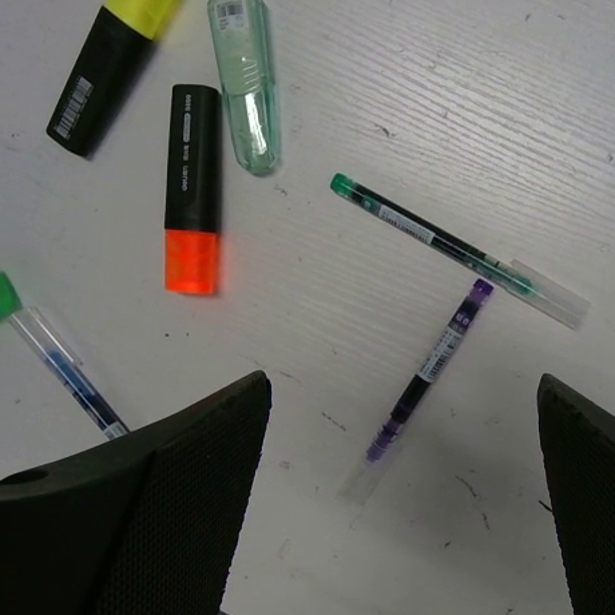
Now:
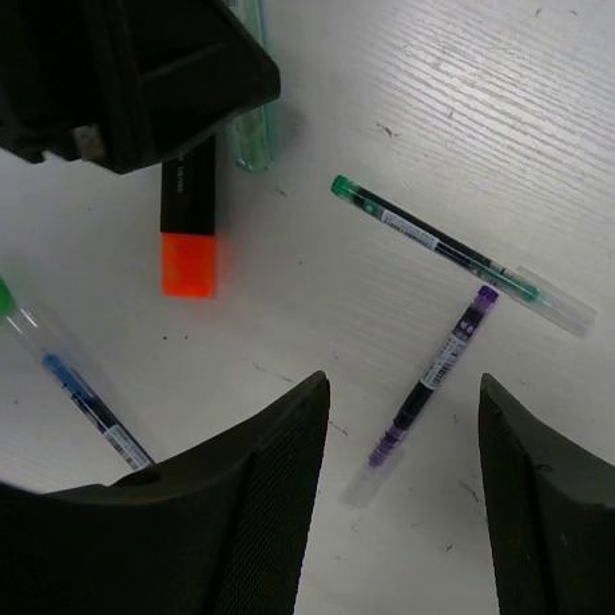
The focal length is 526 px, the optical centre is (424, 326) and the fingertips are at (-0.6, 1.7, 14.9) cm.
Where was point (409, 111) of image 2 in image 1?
[406, 112]
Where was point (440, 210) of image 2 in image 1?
[435, 206]
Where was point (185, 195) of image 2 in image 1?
[188, 193]
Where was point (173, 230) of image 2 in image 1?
[176, 227]
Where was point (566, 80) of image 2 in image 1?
[555, 81]
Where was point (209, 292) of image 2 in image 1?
[210, 288]
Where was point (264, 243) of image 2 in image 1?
[264, 240]
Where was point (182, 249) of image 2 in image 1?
[184, 245]
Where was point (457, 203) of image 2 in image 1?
[452, 200]
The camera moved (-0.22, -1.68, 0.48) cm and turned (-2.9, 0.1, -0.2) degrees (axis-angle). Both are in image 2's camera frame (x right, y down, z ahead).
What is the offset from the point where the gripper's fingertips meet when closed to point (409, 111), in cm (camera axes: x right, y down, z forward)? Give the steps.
Same point in image 1: (406, 112)
Lens distortion: small
Corrected for the turn = (406, 112) rotated by (2.9, -0.1, 0.2) degrees = (405, 80)
Parallax in y = 80 - 111 = -31 px
Pixels from centre = 80 - 326 = -246 px
Depth = (focal length · move down - pixels from centre · move ahead) / parallax = (526 · (-1.68) - (-246) · 0.48) / (-31) = (-883.68 - (-118.08)) / (-31) = -765.6 / (-31) = 24.7 cm
Right of the camera = (x - centre x) · depth / focal length = (409 - 424) · 24.7 / 526 = -0.7 cm
Down from the camera = (y - centre y) · depth / focal length = (111 - 326) · 24.7 / 526 = -10.1 cm
From the fingertips = (right, down, depth) - fingertips = (-0.7, -10.1, 24.7) - (-0.6, 1.7, 14.9) = (-0.1, -11.8, 9.8) cm
Between the fingers? no
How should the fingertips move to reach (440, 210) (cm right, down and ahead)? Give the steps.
Same point in image 1: (435, 206)
Lens distortion: small
Corrected for the turn = (435, 206) rotated by (2.9, -0.1, 0.2) degrees = (435, 178)
Parallax in y = 178 - 210 = -32 px
Pixels from centre = 178 - 326 = -148 px
Depth = (focal length · move down - pixels from centre · move ahead) / parallax = (526 · (-1.68) - (-148) · 0.48) / (-32) = (-883.68 - (-71.04)) / (-32) = -812.64 / (-32) = 25.4 cm
Right of the camera = (x - centre x) · depth / focal length = (440 - 424) · 25.4 / 526 = 0.8 cm
Down from the camera = (y - centre y) · depth / focal length = (210 - 326) · 25.4 / 526 = -5.6 cm
From the fingertips = (right, down, depth) - fingertips = (0.8, -5.6, 25.4) - (-0.6, 1.7, 14.9) = (1.4, -7.3, 10.5) cm
Between the fingers? no
